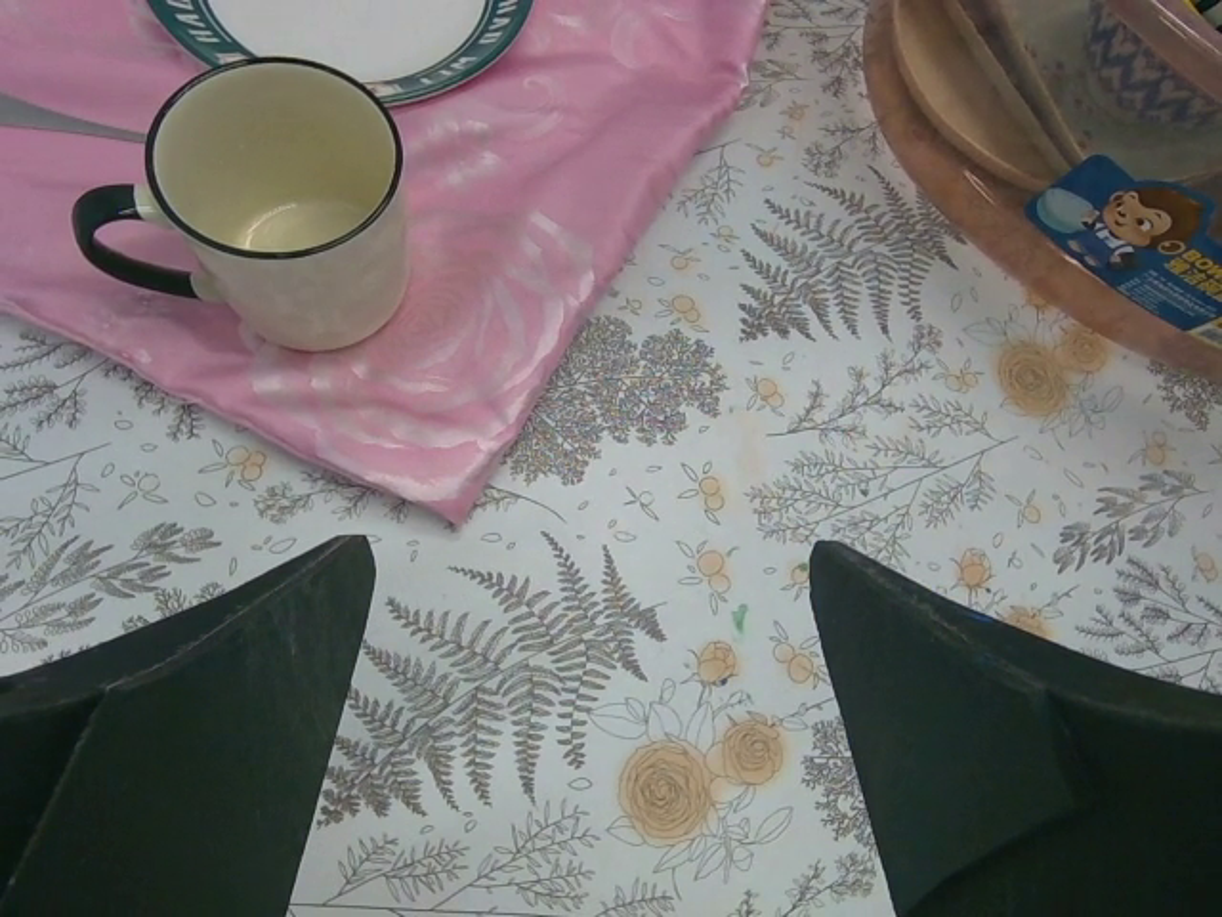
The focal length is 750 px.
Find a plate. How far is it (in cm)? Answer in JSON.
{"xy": [409, 48], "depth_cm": 38.9}
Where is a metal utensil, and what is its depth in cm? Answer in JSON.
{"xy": [58, 123], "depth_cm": 35.4}
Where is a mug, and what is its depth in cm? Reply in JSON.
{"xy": [273, 153], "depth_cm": 31.4}
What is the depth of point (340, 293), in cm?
29.5
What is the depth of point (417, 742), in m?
0.300
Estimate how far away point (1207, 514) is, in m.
0.392
